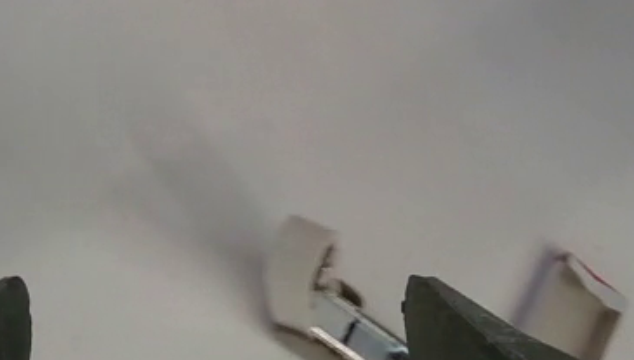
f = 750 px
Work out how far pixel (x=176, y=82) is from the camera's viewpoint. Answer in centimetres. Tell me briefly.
About 29.5 centimeters from the camera.
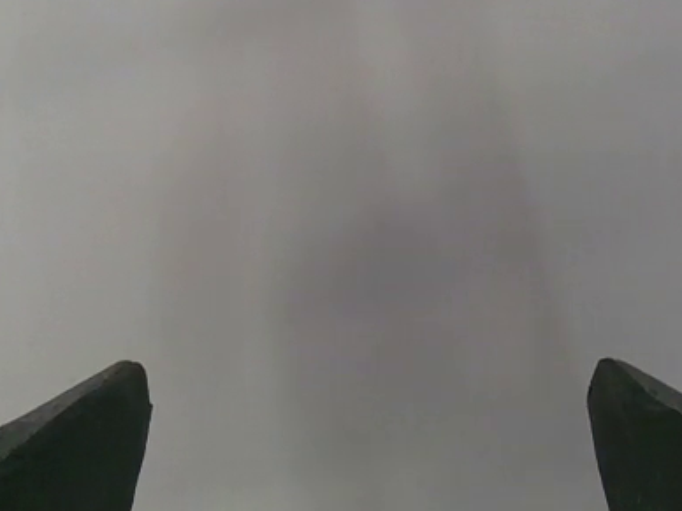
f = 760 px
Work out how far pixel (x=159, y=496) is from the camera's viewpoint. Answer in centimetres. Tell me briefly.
About 19.7 centimeters from the camera.
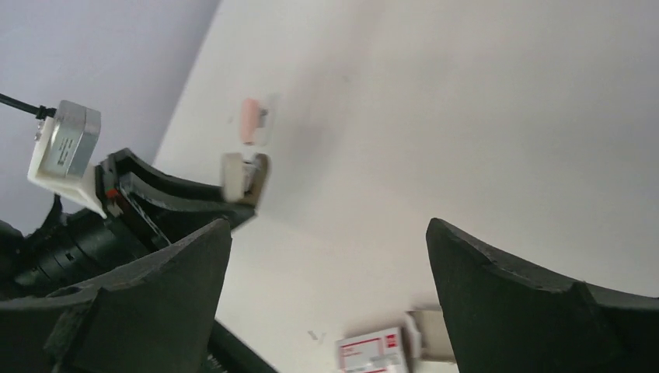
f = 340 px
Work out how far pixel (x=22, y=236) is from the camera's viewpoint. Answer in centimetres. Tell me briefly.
About 23.7 centimeters from the camera.
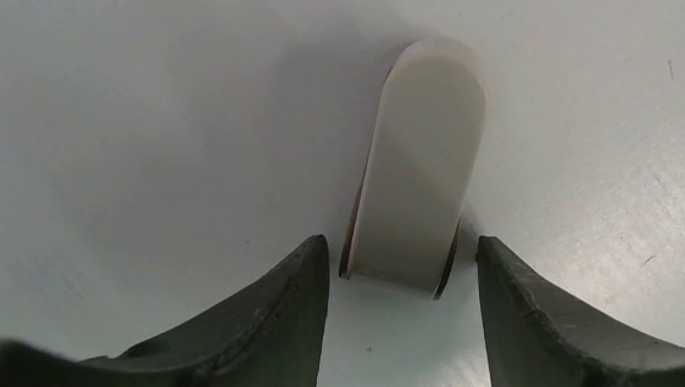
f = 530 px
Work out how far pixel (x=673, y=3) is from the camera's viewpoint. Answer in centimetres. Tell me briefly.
About 13.5 centimeters from the camera.
